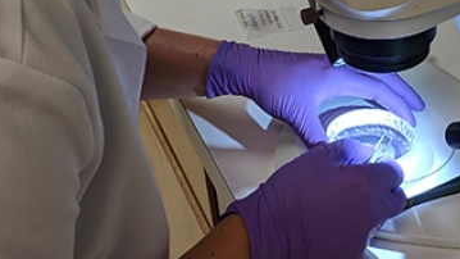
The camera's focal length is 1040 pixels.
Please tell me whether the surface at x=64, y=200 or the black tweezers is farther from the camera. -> The black tweezers.
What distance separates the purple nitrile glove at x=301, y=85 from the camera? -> Approximately 91.6 cm.
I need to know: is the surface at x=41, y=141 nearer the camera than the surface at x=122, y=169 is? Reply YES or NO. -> YES.
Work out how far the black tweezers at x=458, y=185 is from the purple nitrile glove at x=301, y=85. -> Approximately 17.9 cm.
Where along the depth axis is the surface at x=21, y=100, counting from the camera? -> Approximately 59.0 cm.
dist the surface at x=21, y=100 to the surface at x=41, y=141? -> Approximately 2.7 cm.
